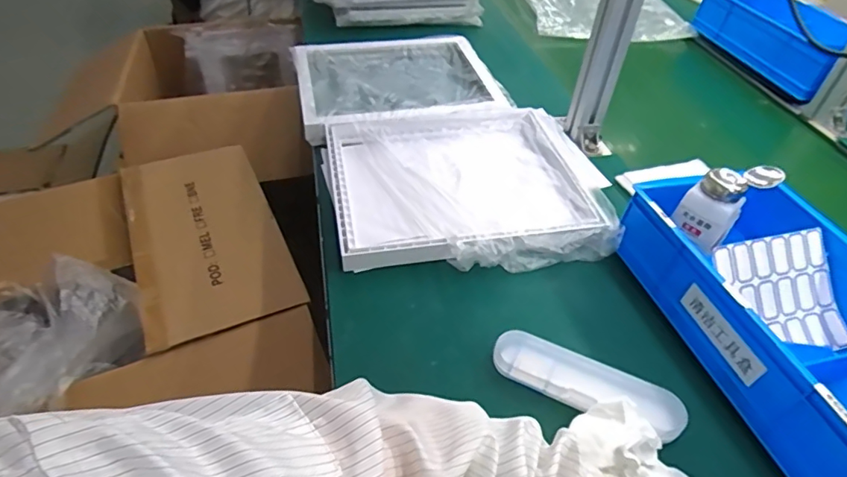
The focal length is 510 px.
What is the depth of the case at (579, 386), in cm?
48.7
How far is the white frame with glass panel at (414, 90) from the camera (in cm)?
88.0
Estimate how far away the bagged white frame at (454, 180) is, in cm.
69.5
